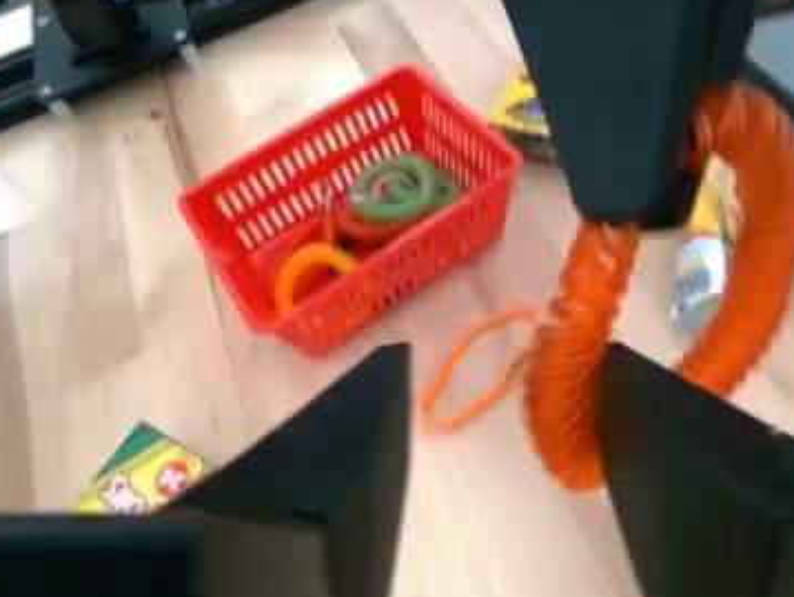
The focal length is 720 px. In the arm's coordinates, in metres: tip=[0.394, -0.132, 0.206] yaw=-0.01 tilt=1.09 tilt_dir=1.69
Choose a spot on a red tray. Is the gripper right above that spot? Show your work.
Red tray: pixel (358, 214)
Going straight down, the gripper lands: below the image
Offset right in the image ~ -0.098 m
Offset up in the image ~ 0.214 m
Image right, in the arm's axes = (cos(yaw), sin(yaw)) = (cos(-0.01), sin(-0.01)) = (1.000, -0.010)
Image up, in the arm's axes = (-sin(yaw), cos(yaw)) = (0.010, 1.000)
Move = offset right * image right + offset up * image up = -0.098 * (1.000, -0.010) + 0.214 * (0.010, 1.000) = (-0.096, 0.215) m
Goal = tip + move = (0.394, -0.132) + (-0.096, 0.215) = (0.298, 0.083) m
Distance to move = sqrt((-0.096)**2 + 0.215**2) = 0.235 m
Lined up (within 0.02 m)? 0.235 >= 0.02, so no
